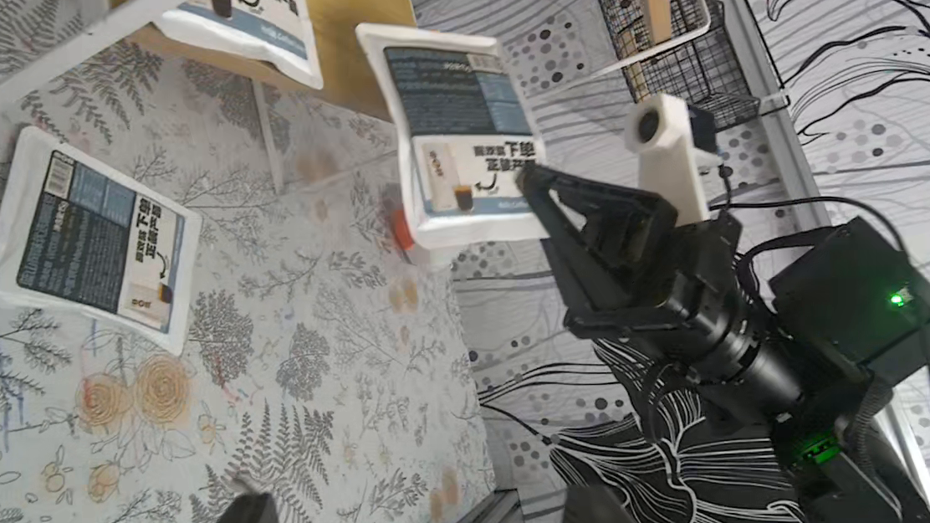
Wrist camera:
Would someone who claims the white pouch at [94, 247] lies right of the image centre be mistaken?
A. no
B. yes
B
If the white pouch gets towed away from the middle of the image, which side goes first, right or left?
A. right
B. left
B
